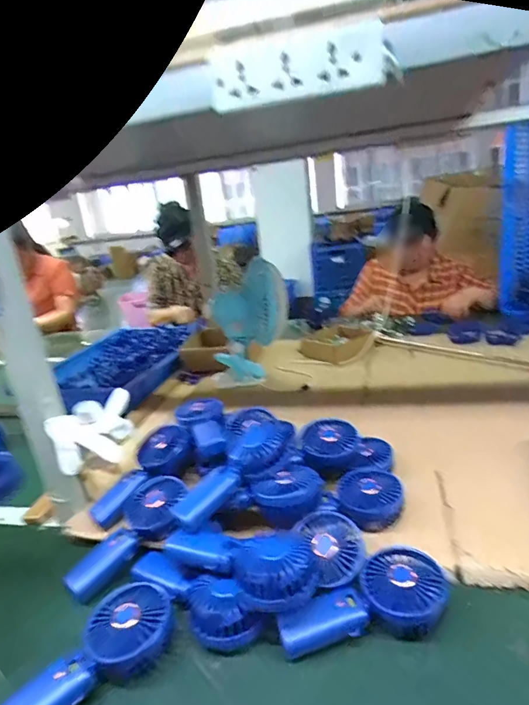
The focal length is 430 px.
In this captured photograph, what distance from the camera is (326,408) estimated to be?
34.79 inches

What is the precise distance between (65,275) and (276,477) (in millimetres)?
1922

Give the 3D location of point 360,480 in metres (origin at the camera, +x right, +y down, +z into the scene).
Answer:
(0.133, 0.177, 0.588)

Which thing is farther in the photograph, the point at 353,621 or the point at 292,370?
the point at 292,370

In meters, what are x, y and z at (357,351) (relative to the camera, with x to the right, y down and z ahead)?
(0.259, -0.001, 1.182)

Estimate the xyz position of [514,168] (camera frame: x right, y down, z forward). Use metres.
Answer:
(0.918, -0.676, 1.563)

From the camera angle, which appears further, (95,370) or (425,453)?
(95,370)

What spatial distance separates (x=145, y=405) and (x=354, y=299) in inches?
43.22

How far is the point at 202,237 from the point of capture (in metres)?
1.327

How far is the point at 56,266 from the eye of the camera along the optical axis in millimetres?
2061

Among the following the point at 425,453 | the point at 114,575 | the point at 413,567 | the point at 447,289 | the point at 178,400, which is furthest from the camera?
the point at 447,289

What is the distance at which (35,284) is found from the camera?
6.564ft

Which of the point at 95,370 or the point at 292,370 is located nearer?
the point at 292,370

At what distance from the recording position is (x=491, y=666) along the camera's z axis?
16.26 inches

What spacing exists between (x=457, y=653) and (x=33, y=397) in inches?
23.59

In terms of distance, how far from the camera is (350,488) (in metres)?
0.585

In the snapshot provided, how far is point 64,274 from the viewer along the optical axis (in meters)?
2.099

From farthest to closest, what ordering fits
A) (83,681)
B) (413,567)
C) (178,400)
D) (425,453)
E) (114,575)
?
(178,400) > (425,453) > (114,575) > (413,567) > (83,681)

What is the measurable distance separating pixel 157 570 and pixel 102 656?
4.60 inches

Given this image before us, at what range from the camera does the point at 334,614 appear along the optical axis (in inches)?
17.58

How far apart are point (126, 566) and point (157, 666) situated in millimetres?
138

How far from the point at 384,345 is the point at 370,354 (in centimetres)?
5.4

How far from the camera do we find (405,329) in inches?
54.66
